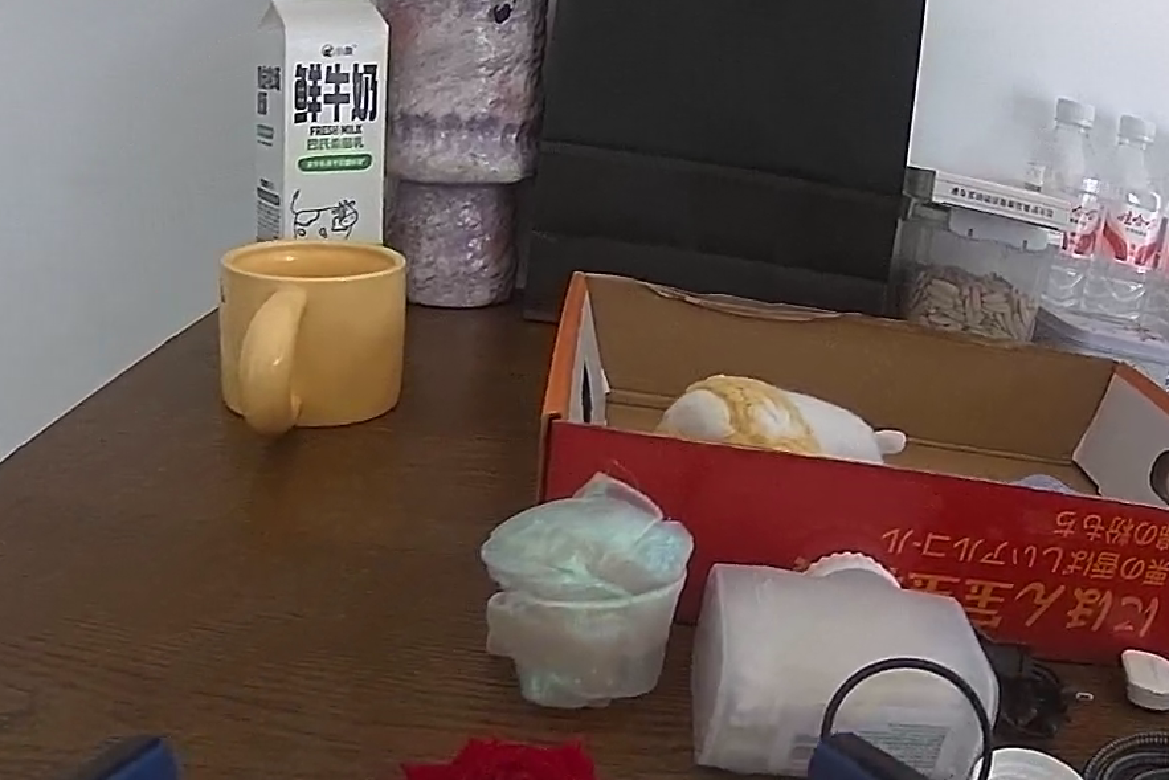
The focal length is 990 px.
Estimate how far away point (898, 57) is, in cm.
57.8
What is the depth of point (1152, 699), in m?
0.30
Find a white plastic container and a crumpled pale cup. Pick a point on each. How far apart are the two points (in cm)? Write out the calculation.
White plastic container: at (832, 676), depth ≈ 25.3 cm
Crumpled pale cup: at (587, 603), depth ≈ 27.6 cm
Difference across the image ≈ 6.7 cm
Depth difference = 27.6 - 25.3 = 2.3 cm
Total distance = √(difference across the image² + depth difference²) = √(6.7² + 2.3²) = 7.1 cm
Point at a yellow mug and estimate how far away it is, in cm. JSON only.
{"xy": [315, 331], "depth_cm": 45.7}
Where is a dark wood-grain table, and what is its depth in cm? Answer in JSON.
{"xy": [183, 570], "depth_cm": 35.4}
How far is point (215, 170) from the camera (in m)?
0.79
